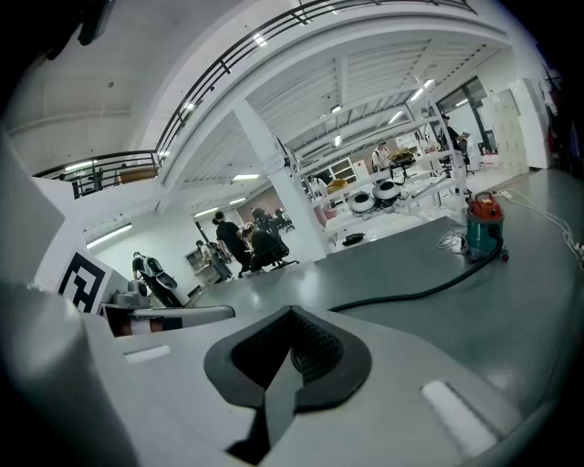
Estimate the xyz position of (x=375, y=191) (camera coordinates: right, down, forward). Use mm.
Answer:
(1052, -578, 1556)

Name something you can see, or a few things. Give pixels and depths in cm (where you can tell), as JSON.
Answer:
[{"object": "hose", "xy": [411, 296], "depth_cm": 69.6}, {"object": "vacuum cleaner", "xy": [483, 224]}]

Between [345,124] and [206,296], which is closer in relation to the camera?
[345,124]

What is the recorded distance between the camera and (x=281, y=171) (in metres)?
1.50

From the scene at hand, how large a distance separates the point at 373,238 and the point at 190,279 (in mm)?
4339

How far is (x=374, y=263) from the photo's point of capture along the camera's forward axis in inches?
48.40

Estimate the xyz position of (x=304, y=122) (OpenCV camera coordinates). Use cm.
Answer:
(28.6, -280.1, 279.4)

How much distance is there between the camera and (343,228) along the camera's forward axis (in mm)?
1676

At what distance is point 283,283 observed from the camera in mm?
1735

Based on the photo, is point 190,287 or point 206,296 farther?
point 190,287

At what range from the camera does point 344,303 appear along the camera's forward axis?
1.00 metres

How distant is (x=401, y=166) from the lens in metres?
1.18

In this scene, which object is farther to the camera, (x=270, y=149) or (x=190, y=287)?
(x=190, y=287)

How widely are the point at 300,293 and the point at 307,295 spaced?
0.11 m

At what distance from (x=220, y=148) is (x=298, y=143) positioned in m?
1.81

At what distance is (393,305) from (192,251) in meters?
4.58

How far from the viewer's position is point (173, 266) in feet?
9.51

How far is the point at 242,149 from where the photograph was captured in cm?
294.6
